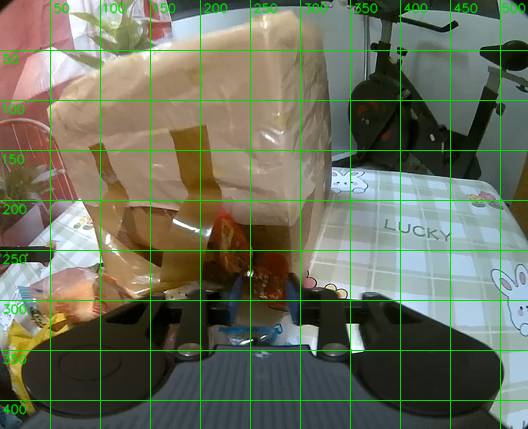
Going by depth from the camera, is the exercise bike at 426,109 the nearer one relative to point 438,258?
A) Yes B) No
B)
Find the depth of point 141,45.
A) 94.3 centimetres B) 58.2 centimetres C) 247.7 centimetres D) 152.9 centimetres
B)
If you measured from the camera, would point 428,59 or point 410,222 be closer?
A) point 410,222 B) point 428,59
A)
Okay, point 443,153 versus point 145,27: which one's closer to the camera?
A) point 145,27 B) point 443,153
A)
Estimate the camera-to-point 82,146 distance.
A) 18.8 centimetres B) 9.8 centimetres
A)
